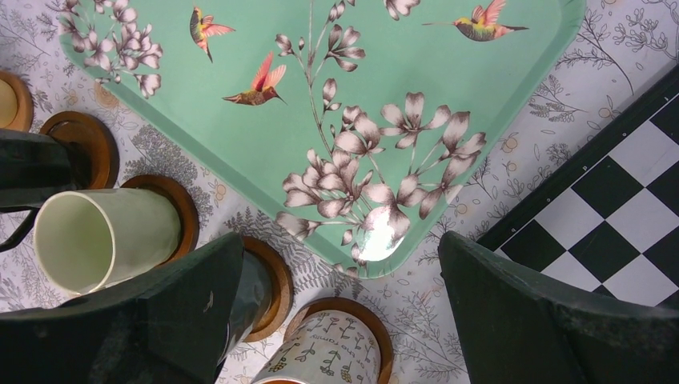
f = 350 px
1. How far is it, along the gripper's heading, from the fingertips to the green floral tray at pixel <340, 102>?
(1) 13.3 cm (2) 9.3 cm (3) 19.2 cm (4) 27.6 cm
(3) 19.2 cm
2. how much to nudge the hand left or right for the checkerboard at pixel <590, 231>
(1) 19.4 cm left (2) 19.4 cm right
(2) 19.4 cm right
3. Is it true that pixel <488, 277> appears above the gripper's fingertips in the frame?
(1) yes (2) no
(2) no
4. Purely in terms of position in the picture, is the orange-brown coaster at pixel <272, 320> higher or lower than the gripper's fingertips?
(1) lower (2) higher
(1) lower
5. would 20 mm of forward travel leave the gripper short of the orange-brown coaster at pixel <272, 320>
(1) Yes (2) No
(1) Yes
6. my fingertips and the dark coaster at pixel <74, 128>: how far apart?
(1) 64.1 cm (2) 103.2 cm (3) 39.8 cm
(3) 39.8 cm
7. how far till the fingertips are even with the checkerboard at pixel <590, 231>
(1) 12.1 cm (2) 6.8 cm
(2) 6.8 cm
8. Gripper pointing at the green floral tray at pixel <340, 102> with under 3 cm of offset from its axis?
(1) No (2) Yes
(1) No
